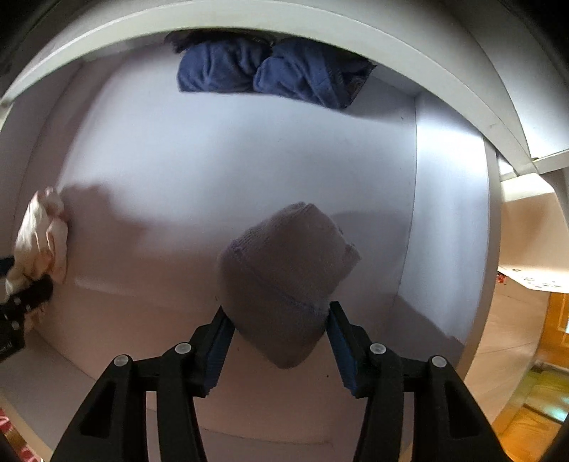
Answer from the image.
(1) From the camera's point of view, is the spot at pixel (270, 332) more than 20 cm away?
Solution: nope
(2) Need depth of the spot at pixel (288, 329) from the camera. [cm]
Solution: 9.3
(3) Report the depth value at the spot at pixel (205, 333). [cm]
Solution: 8.4
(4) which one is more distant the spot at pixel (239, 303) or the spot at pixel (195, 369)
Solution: spot at pixel (239, 303)
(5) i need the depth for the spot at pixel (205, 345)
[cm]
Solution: 7.5
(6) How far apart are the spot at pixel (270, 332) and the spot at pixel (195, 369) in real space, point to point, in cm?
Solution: 3.9
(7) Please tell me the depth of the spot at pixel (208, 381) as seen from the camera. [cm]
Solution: 6.4
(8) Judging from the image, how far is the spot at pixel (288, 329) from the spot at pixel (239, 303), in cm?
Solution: 2.5
